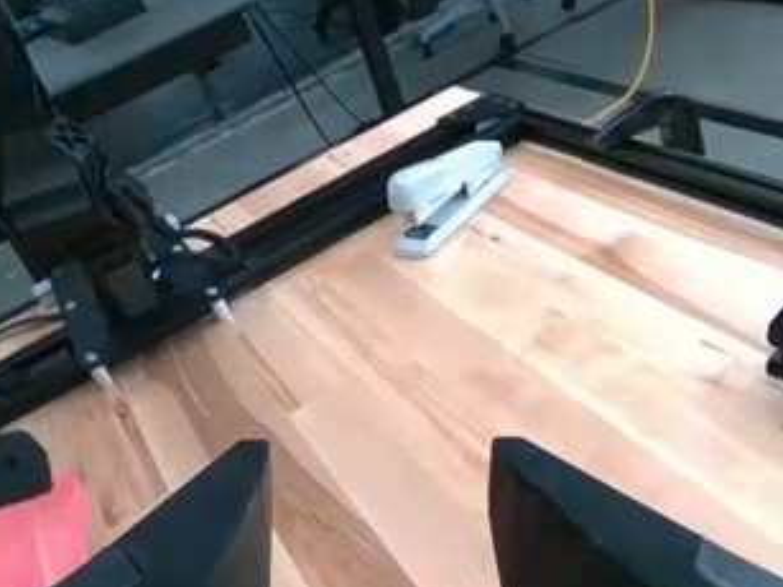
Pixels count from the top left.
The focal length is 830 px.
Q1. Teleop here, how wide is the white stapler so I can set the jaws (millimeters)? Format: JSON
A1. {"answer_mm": 57}

